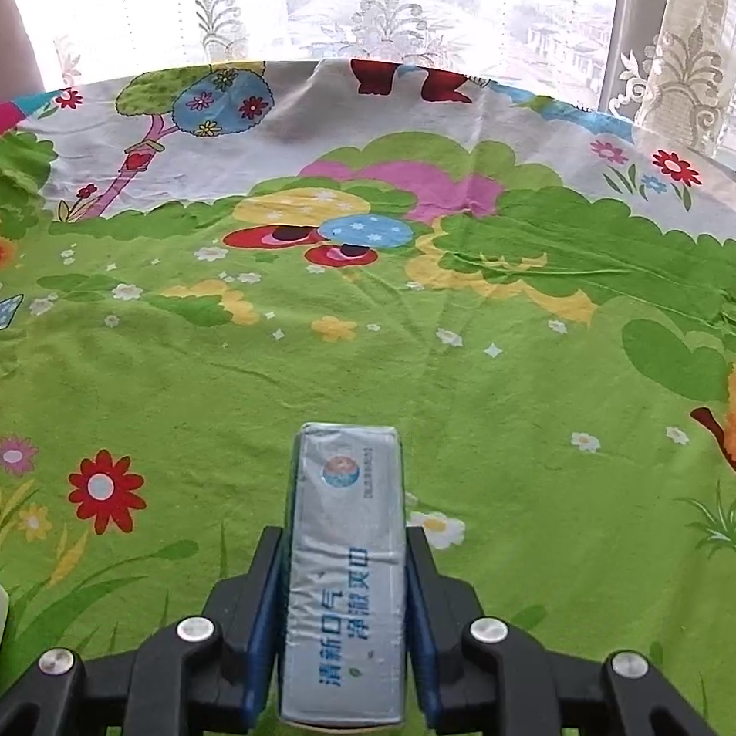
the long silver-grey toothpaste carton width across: 1.0 in
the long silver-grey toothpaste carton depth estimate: 3.9 in
